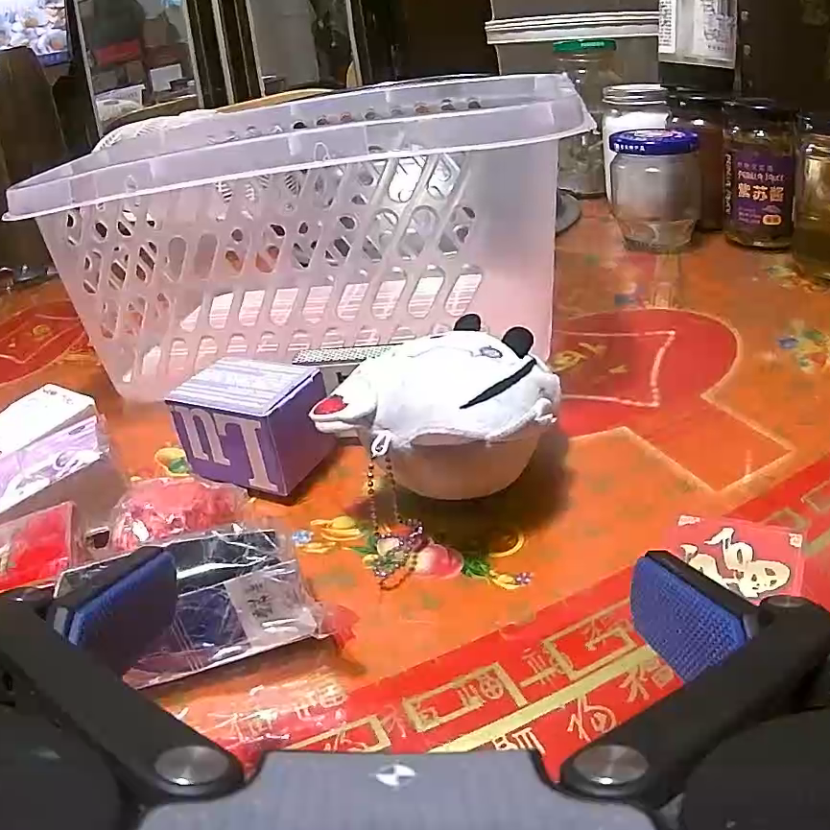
(1) Looking through the camera, which side of the dark wrapped packet located at [233, 603] does the white plush toy not sit on, right or left?
A. left
B. right
Solution: A
(2) If you stood in front of the camera looking at it, would the purple box located at [246, 435] be on your right?
A. no
B. yes
Solution: B
(3) Which way would you flick the dark wrapped packet located at [233, 603], right or left from the camera's view, to widen its gap to the white plush toy?
A. right
B. left
Solution: B
(4) If a horizontal line swept down the image from its top edge, which would it touch first, the red envelope or the white plush toy?
A. the white plush toy
B. the red envelope
Solution: A
